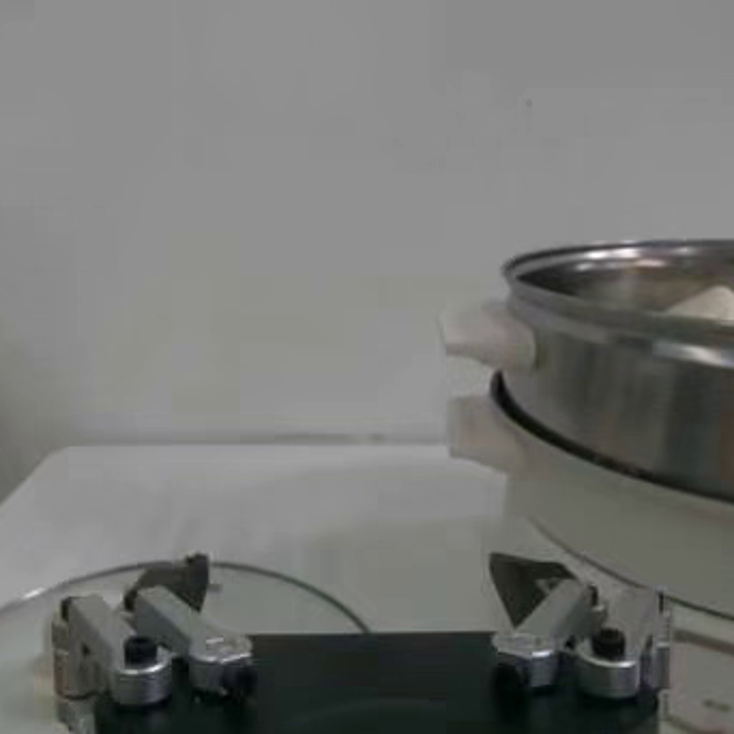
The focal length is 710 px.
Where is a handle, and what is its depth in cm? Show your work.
Pixel: (488, 335)
Edge pixels: (443, 334), (533, 334)
Apparent size = 533 - 443 = 90 px
True size ≈ 4.6 cm
Depth = focal length · true size / apparent size = 710 · 4.6 / 90 = 36.3 cm
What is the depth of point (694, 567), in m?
0.30
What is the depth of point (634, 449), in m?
0.31
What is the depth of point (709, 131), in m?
0.62
